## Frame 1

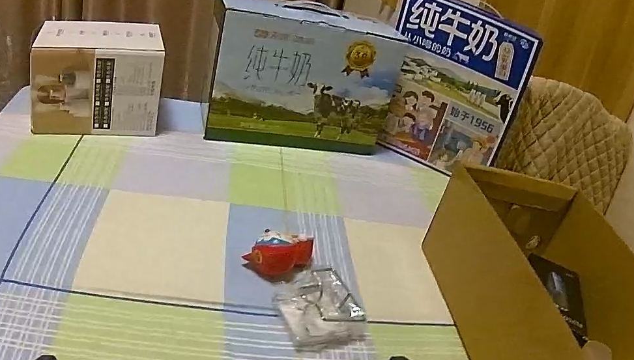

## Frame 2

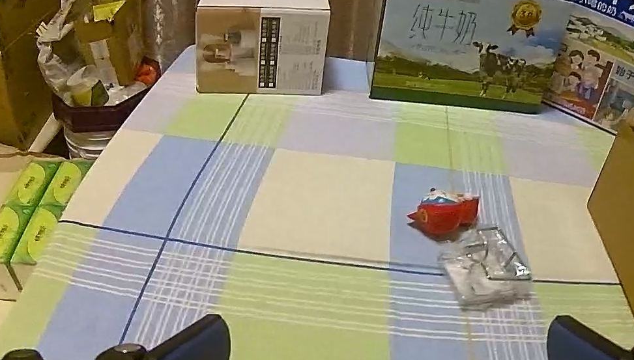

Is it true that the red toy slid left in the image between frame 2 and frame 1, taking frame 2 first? yes
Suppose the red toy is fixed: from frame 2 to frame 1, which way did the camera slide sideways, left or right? right
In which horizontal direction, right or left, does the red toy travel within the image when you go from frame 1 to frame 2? right
